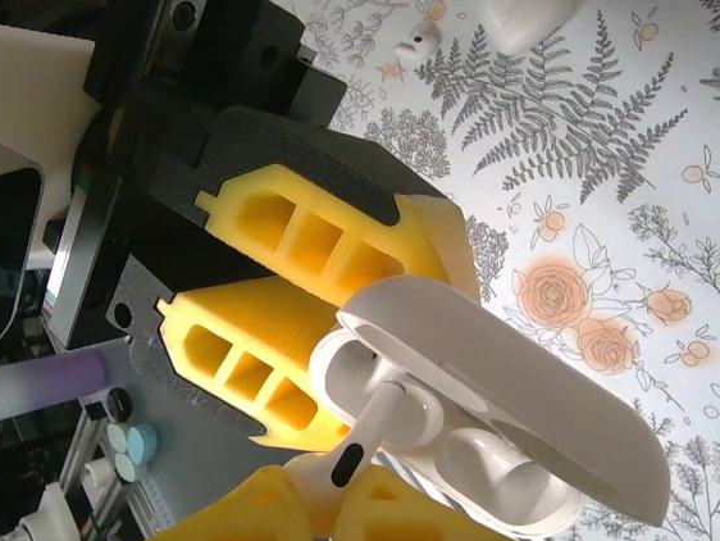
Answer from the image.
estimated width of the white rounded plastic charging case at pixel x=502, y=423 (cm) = 5.5
